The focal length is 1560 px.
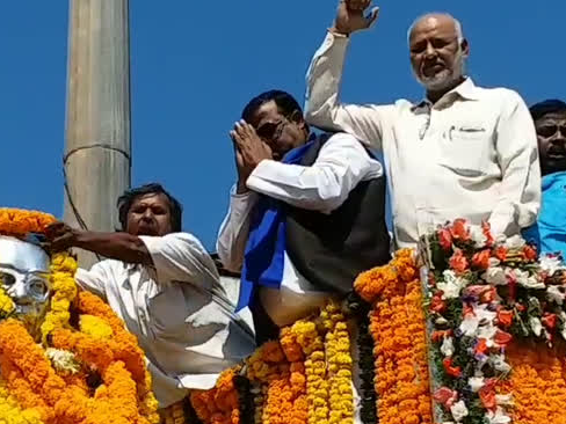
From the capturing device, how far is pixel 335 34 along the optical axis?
25.5 feet

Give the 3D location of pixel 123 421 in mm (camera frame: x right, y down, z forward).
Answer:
(-727, 955, 7097)

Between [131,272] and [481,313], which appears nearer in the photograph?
[481,313]

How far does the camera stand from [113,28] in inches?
431

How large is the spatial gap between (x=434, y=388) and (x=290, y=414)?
1.02 meters

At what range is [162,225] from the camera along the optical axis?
27.4 feet

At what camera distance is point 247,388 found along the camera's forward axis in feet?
25.6

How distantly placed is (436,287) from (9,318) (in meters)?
1.96

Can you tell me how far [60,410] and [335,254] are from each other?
4.94 ft

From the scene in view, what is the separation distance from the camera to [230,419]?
7.90 meters

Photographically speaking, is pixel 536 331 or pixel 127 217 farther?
pixel 127 217

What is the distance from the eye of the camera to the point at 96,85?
10683 mm

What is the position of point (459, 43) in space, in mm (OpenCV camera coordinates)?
(883, -843, 7810)

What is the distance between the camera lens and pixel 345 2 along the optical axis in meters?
7.74

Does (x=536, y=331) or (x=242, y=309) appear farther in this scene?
(x=242, y=309)

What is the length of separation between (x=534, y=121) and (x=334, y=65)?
129 cm

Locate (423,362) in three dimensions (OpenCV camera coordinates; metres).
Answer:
(0.62, 0.66, 6.86)

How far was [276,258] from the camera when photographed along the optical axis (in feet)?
24.6

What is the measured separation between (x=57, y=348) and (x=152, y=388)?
0.97 metres

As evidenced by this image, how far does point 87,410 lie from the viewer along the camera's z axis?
7.04m

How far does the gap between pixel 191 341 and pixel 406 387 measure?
1642 mm
